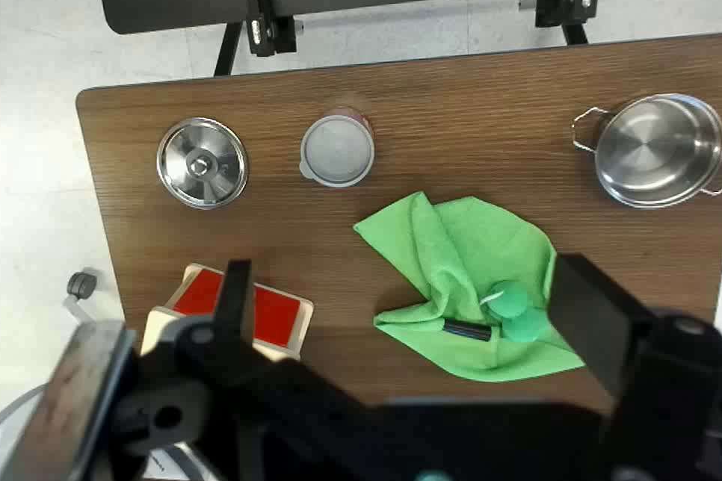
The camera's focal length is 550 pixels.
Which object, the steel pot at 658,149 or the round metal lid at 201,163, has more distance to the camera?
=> The round metal lid is more distant.
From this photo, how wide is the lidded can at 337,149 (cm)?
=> roughly 6.9 cm
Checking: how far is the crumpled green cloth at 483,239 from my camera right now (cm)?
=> 56.5 cm from the camera.
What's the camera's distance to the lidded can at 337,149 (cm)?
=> Roughly 50.9 cm from the viewpoint.
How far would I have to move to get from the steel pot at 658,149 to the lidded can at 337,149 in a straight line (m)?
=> The distance is about 0.291 m.
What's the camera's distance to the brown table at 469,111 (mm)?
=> Around 525 mm.
